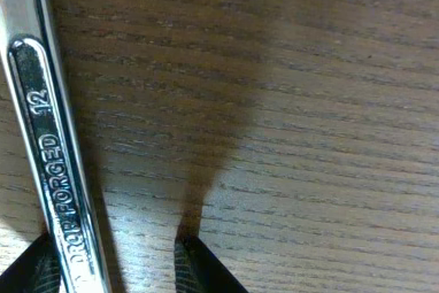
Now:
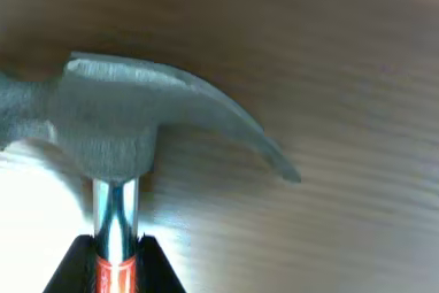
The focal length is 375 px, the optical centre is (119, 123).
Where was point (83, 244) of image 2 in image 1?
on the gripper
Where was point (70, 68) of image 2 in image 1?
out of view
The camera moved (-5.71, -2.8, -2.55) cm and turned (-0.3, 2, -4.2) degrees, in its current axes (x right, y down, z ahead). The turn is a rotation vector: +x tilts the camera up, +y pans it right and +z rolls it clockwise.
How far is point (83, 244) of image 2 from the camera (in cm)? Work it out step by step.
Match in image 1: it moves with the camera, so can't triangulate
Depth by eye ≈ 8.5 cm
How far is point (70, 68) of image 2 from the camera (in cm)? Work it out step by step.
Match in image 1: out of view, so can't triangulate
Depth by eye ≈ 7.6 cm
